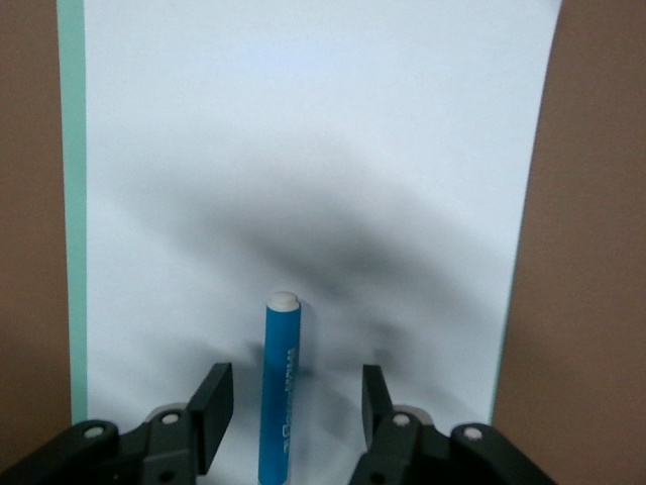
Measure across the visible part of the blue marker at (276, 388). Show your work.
Physical size ≈ 1.6 cm
Endpoints: (261, 387), (292, 389)
Size in pixels = sqrt((292 - 261)^2 + (389 - 387)^2) = 31 px
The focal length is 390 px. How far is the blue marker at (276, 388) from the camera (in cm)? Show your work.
Depth = focal length * physical size / size in pixels = 390 * 1.6 / 31 = 20.1 cm
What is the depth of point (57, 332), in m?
0.20
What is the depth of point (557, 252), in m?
0.18
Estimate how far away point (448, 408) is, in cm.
19.7
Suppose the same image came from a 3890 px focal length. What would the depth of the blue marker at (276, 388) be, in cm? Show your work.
Depth = focal length * physical size / size in pixels = 3890 * 1.6 / 31 = 200.8 cm
